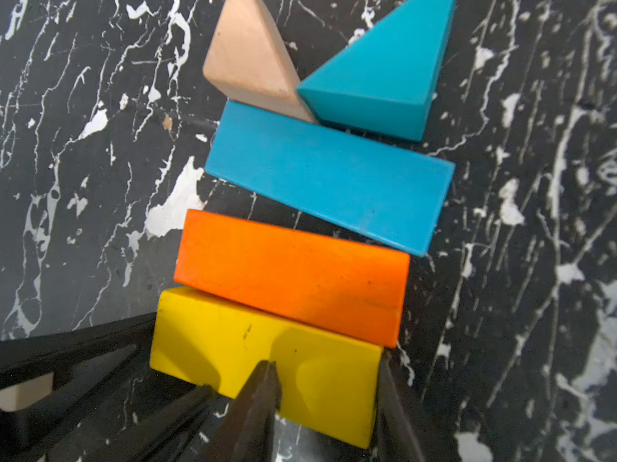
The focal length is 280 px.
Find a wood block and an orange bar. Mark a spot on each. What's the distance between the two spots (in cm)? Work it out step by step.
Wood block: pixel (213, 337), depth ≈ 9.0 cm
Orange bar: pixel (328, 282), depth ≈ 8.6 cm
Difference in the image plane ≈ 4.1 cm
Depth difference = 9.0 − 8.6 = 0.4 cm
Total distance = √(difference in the image plane² + depth difference²) = √(4.1² + 0.4²) = 4.1 cm
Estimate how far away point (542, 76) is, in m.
0.095
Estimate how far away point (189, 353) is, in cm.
9.3
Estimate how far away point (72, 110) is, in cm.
16.2
